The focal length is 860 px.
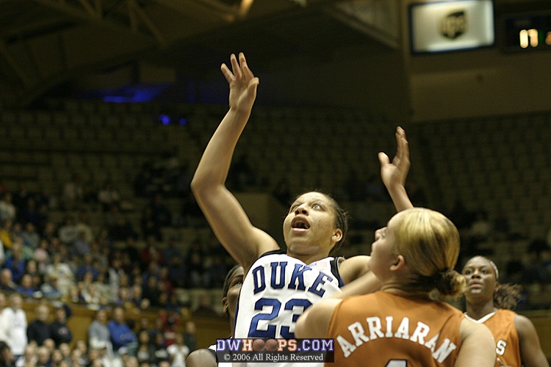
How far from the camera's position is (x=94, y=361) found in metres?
10.7

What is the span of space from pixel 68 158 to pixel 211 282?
4994 mm

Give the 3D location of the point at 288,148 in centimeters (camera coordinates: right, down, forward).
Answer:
(31, -83, 2038)

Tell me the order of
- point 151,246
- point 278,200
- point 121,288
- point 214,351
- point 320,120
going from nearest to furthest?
1. point 214,351
2. point 121,288
3. point 151,246
4. point 278,200
5. point 320,120

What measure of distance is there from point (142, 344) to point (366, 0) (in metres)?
11.4

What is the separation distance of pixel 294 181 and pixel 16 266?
28.8 ft

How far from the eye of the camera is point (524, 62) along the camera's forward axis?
2178cm

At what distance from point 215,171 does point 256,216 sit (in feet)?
48.2

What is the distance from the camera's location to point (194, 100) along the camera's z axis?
23.1m

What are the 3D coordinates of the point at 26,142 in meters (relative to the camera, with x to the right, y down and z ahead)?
(-5.35, -0.89, 18.47)

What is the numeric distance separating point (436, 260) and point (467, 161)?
1872cm

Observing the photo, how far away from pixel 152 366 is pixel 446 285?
979cm

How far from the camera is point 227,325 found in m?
13.4

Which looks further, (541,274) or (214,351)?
(541,274)

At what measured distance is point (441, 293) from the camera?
2.50 meters

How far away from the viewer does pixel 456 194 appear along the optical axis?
20203 mm

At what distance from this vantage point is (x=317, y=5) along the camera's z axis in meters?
16.9

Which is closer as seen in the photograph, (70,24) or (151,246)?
(151,246)

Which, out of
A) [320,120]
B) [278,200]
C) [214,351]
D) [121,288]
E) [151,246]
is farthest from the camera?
[320,120]

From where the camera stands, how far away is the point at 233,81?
10.8 feet

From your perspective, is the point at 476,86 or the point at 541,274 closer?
the point at 541,274

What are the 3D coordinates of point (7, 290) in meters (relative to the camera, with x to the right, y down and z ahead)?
(-3.47, 1.39, 11.13)

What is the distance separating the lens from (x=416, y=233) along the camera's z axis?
95.8 inches
